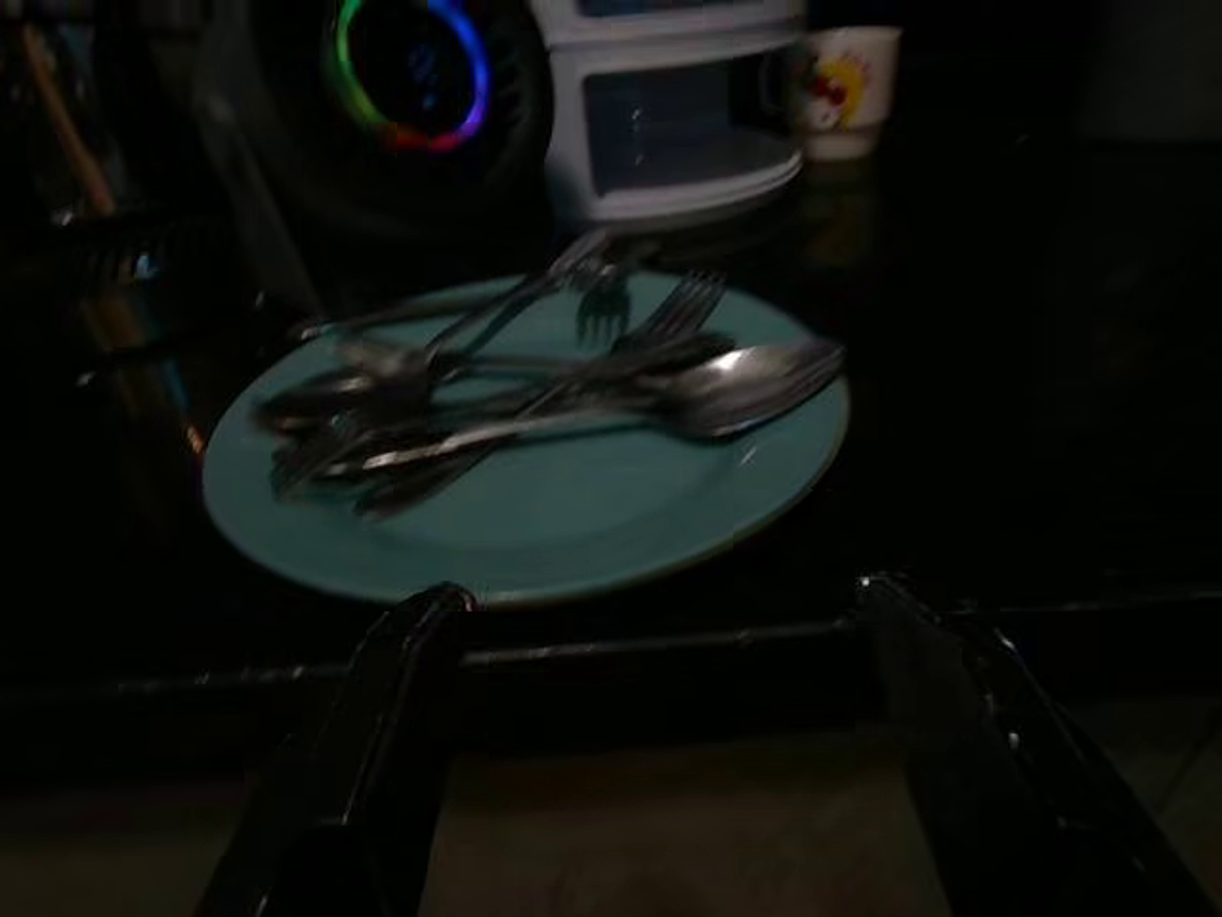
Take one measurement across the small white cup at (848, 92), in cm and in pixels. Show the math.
Real size ≈ 7.1 cm
Opposite edges: (796, 86), (889, 98)
Apparent size = √((889 - 796)² + (98 - 86)²) = 94 px
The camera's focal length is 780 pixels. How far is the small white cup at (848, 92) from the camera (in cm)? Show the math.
Depth = focal length × real size / apparent size = 780 × 7.1 / 94 = 58.9 cm
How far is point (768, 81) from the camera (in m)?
0.641
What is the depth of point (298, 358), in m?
0.326
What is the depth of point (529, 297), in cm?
37.0
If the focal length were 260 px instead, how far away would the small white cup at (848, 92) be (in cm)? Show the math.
Depth = focal length × real size / apparent size = 260 × 7.1 / 94 = 19.6 cm
